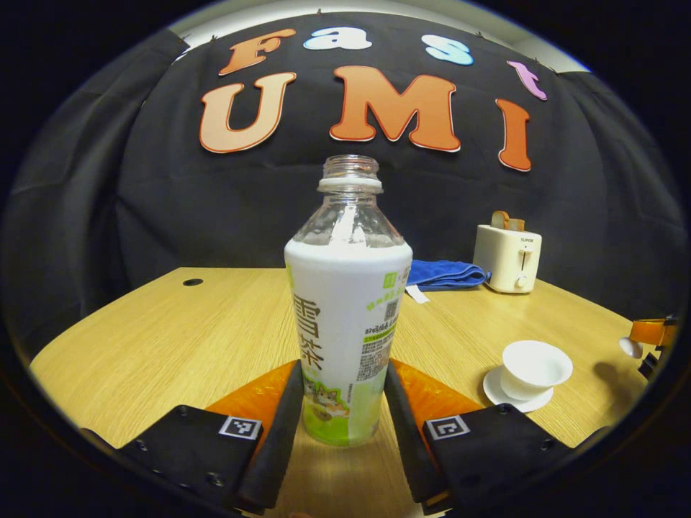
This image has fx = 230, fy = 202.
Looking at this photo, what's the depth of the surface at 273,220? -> 0.607 m
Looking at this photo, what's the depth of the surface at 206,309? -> 0.361 m
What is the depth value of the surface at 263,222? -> 0.605 m
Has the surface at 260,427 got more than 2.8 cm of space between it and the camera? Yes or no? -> Yes
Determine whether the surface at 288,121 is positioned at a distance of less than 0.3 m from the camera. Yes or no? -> No
